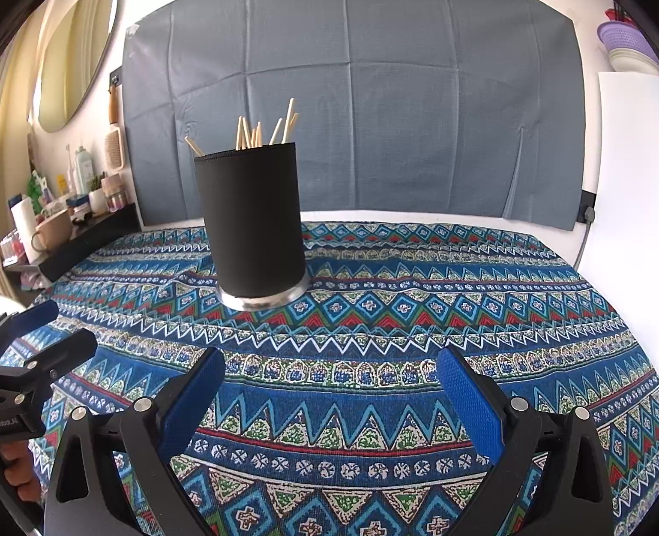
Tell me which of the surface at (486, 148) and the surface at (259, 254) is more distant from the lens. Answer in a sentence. Seen from the camera, of the surface at (486, 148) and the surface at (259, 254) the further one is the surface at (486, 148).
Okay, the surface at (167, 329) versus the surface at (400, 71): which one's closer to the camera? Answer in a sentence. In the depth comparison of the surface at (167, 329) and the surface at (400, 71), the closer one is the surface at (167, 329).
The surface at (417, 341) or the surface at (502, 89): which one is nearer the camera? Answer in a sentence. In this photo, of the surface at (417, 341) and the surface at (502, 89), the one closer to the camera is the surface at (417, 341).
